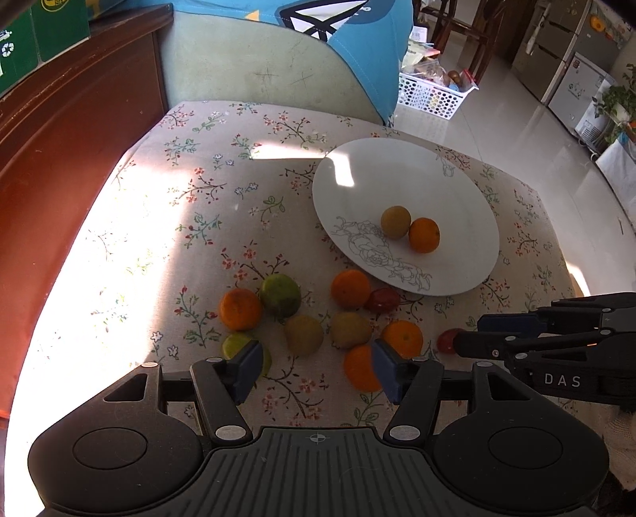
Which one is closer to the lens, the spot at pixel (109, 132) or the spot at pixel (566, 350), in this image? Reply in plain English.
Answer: In the depth comparison of the spot at pixel (109, 132) and the spot at pixel (566, 350), the closer one is the spot at pixel (566, 350).
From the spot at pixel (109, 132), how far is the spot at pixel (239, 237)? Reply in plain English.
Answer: The real-world distance between the spot at pixel (109, 132) and the spot at pixel (239, 237) is approximately 20.5 cm.
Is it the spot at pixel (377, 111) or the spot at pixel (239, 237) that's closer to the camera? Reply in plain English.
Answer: Comparing the spot at pixel (377, 111) with the spot at pixel (239, 237), the nearer to the camera is the spot at pixel (239, 237).
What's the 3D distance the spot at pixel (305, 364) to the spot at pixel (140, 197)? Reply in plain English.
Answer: In the real scene, the spot at pixel (305, 364) and the spot at pixel (140, 197) are separated by 23.0 cm, point to point.
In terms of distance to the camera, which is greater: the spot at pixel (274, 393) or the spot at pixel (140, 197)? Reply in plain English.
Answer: Of the spot at pixel (274, 393) and the spot at pixel (140, 197), the more remote from the camera is the spot at pixel (140, 197).
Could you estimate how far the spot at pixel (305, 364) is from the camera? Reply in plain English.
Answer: The spot at pixel (305, 364) has a depth from the camera of 20.6 cm.
